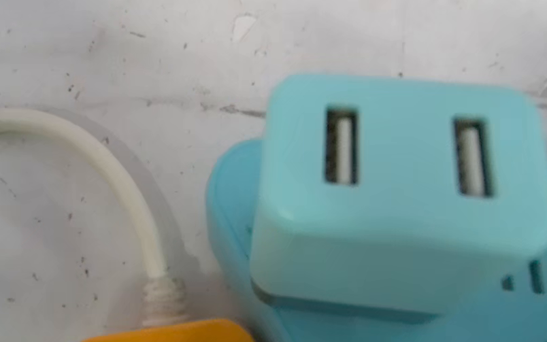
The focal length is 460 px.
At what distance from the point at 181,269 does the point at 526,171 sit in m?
0.099

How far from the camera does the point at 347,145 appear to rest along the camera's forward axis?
70mm

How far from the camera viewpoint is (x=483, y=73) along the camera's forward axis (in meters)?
0.163

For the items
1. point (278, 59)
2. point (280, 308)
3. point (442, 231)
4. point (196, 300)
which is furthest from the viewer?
point (278, 59)

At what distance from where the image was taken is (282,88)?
72 millimetres

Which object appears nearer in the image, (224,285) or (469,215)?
(469,215)

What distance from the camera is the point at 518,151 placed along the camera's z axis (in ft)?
0.228

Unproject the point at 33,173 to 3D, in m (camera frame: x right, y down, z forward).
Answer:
(-0.080, 0.001, 0.144)

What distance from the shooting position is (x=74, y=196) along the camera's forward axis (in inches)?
5.63

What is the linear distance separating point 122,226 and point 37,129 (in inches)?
1.75

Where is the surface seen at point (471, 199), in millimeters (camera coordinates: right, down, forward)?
(26, 4, 66)

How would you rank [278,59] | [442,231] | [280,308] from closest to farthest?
[442,231] → [280,308] → [278,59]

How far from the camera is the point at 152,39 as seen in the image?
0.160 m

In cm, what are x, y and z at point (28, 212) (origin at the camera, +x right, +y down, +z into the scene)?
(-8.1, 1.3, 14.1)

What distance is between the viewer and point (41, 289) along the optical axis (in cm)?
13.4

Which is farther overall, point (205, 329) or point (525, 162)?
point (205, 329)

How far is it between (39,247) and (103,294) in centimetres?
2.6

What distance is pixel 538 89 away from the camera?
0.162 meters

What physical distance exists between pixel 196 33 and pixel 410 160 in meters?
0.113

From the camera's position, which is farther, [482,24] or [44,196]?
[482,24]

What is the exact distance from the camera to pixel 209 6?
0.165 meters

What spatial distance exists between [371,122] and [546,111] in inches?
4.52

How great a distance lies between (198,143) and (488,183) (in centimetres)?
9.9
